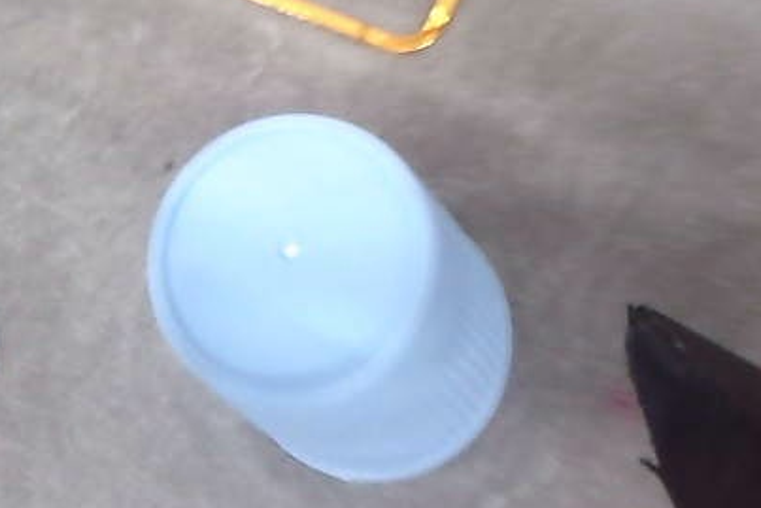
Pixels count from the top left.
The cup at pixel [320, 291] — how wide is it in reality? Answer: 5.3 centimetres
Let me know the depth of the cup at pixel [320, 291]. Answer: 15.9 centimetres
